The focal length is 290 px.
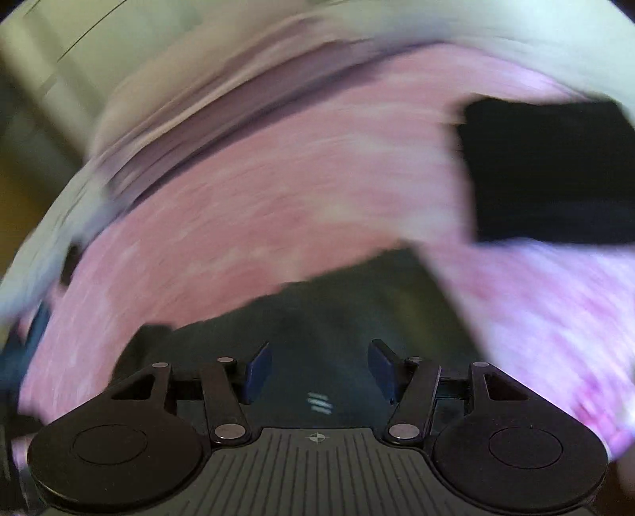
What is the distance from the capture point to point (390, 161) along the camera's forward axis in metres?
0.371

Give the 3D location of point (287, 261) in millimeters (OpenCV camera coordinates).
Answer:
(-27, -16, 349)

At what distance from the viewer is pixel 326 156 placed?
0.433 m

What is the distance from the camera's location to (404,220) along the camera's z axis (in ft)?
1.025

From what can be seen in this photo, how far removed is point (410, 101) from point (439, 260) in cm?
33.7

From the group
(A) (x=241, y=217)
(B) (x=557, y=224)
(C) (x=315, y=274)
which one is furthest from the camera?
(A) (x=241, y=217)

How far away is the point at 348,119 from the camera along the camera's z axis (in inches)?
18.51

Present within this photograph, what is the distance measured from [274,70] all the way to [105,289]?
56.3cm

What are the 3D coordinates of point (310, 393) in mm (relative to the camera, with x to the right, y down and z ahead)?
(0, 86, 208)

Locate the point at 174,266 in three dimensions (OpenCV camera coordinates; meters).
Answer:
(-0.215, -0.014, 0.442)

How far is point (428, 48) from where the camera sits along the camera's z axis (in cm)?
53.6

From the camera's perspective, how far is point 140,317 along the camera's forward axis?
414 mm

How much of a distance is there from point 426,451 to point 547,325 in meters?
0.224

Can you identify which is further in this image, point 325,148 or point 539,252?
point 325,148

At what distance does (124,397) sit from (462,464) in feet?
0.285

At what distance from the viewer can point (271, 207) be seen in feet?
1.364

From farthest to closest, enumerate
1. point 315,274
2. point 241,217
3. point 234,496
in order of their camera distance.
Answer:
point 241,217, point 315,274, point 234,496

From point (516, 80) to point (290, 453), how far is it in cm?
64.1

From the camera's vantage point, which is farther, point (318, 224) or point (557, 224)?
point (318, 224)

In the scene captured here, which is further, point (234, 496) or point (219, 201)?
point (219, 201)

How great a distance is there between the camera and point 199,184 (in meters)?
0.554

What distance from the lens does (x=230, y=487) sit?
4.2cm

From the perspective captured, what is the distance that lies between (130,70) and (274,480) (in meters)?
2.493
